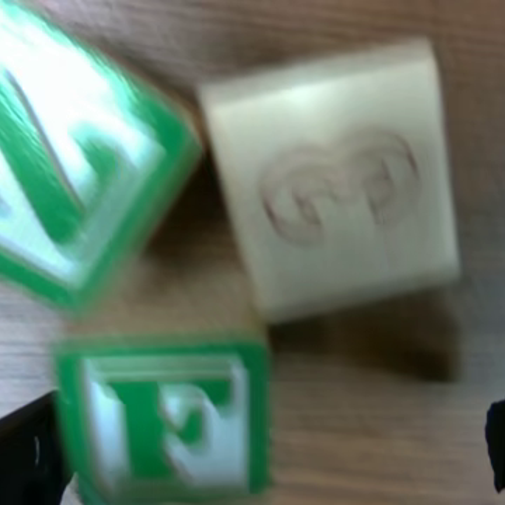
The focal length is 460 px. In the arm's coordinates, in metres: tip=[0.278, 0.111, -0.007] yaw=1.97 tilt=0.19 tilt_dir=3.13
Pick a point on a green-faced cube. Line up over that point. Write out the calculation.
Green-faced cube: pixel (34, 152)
Going straight down, the gripper lands at: (285, 395)
Offset right in the image: about -0.032 m
Offset up in the image: about 0.056 m
Image right, in the arm's axes = (cos(yaw), sin(yaw)) = (cos(1.97), sin(1.97)) = (-0.389, 0.921)
Image up, in the arm's axes = (-sin(yaw), cos(yaw)) = (-0.921, -0.389)
Move = offset right * image right + offset up * image up = -0.032 * (-0.389, 0.921) + 0.056 * (-0.921, -0.389) = (-0.039, -0.051) m
Target = tip + move = (0.278, 0.111) + (-0.039, -0.051) = (0.239, 0.060) m
Distance to move = sqrt((-0.039)^2 + (-0.051)^2) = 0.064 m
Already lined up (within 0.02 m)? 0.064 >= 0.02, so no
